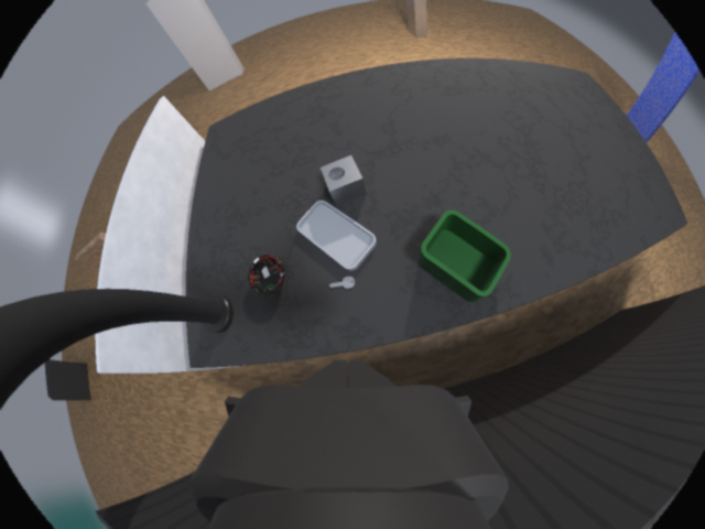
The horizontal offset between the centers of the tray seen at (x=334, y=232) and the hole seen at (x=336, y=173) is 114 millimetres.
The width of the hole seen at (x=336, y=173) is 35 millimetres.
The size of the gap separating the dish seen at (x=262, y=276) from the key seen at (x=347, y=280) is 95 millimetres.
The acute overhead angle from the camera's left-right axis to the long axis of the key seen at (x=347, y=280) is 7°.
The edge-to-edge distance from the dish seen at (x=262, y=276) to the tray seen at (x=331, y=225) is 74 millimetres.
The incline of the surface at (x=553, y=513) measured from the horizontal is 90°.
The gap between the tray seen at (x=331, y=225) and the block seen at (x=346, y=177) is 9 millimetres.
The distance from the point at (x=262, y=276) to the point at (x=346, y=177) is 276 millimetres.
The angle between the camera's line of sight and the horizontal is 71°.
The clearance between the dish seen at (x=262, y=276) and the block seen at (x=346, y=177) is 170 millimetres.
